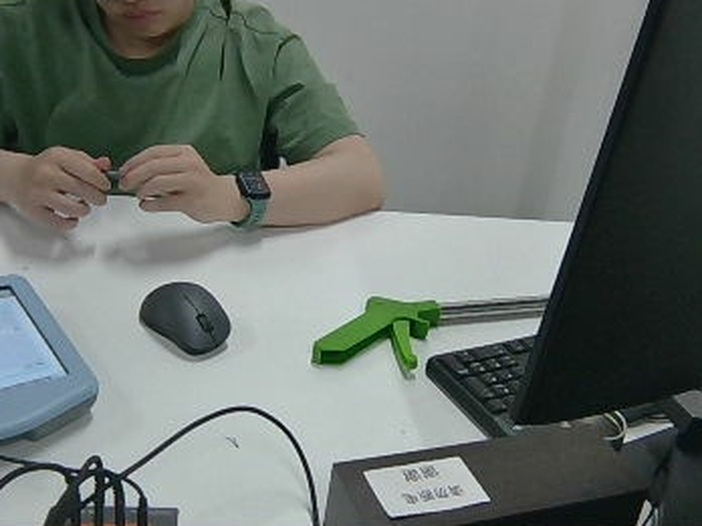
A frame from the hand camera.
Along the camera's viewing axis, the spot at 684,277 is 62.7cm out.
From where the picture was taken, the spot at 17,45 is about 120.9cm away.
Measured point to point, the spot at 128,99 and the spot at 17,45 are 15.9cm apart.
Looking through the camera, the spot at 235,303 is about 99.3cm away.
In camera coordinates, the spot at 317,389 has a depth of 87.3cm.
